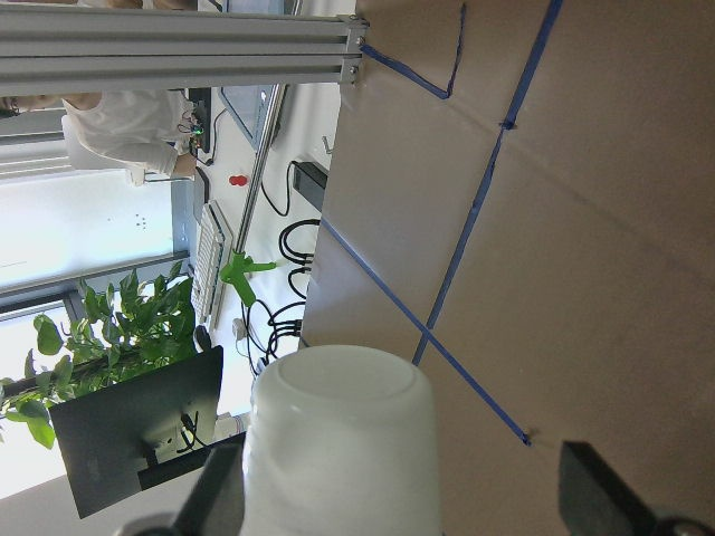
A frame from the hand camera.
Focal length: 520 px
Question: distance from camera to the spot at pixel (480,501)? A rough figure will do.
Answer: Roughly 23 in.

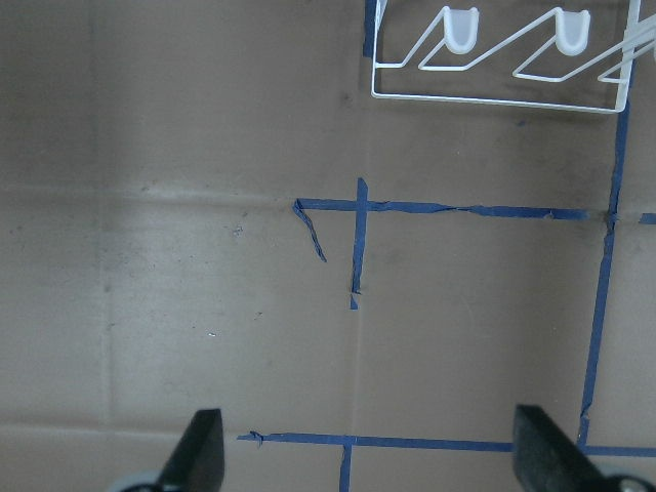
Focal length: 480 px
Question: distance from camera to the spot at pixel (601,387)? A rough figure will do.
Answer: Roughly 19 in.

